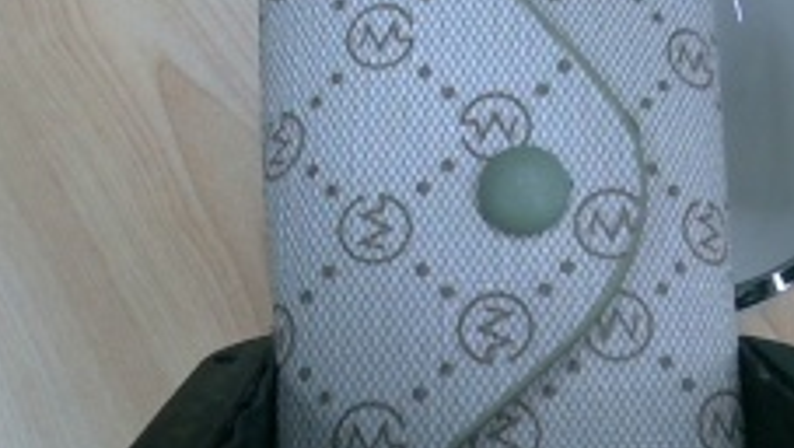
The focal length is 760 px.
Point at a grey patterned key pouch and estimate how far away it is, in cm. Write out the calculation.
Position in the image: (494, 166)
Edge pixels: (275, 271), (726, 252)
Apparent size = sqrt((726 - 275)^2 + (271 - 252)^2) = 451 px
True size: about 5.2 cm
Depth = focal length * true size / apparent size = 760 * 5.2 / 451 = 8.8 cm
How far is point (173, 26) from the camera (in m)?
0.213
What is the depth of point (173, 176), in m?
0.214
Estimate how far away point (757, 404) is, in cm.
8.7
